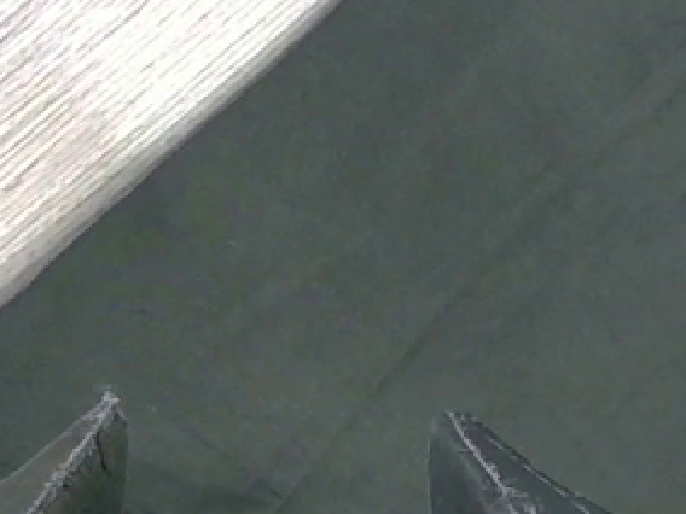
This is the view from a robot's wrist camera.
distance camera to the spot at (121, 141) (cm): 27.4
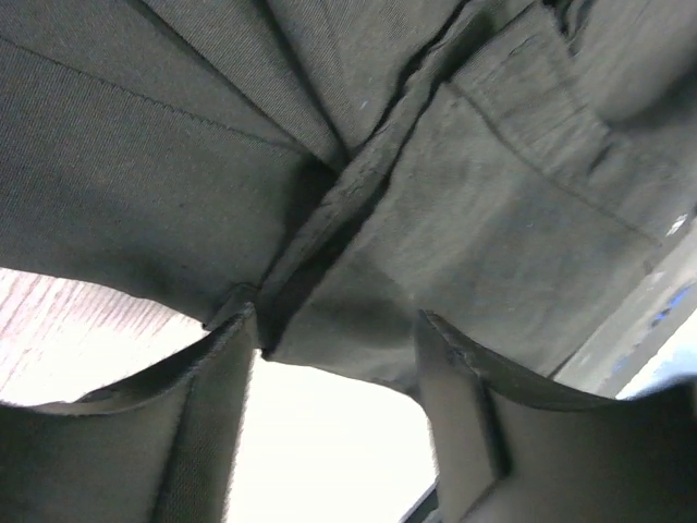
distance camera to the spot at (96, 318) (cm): 13.7
